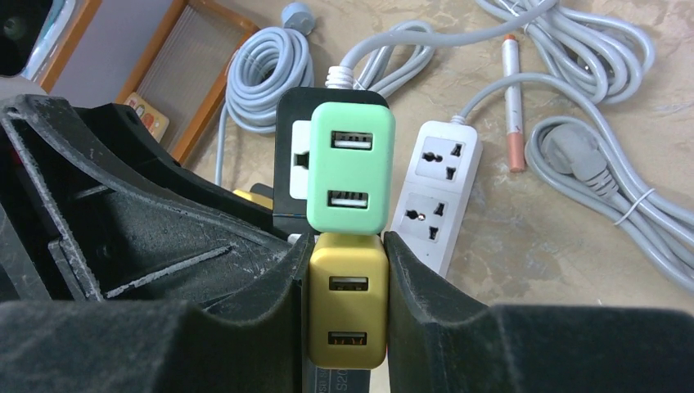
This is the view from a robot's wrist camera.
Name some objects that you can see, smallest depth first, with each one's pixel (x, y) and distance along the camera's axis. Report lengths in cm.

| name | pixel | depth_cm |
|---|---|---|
| green USB charger | [351, 150] | 11.0 |
| black power strip | [298, 103] | 15.5 |
| coiled white power cord | [588, 164] | 23.5 |
| coiled white power cord | [607, 59] | 25.6 |
| white power strip | [432, 204] | 28.5 |
| white marker pen | [511, 60] | 30.6 |
| coiled white power cord | [372, 77] | 33.6 |
| coiled white power cord | [274, 60] | 40.1 |

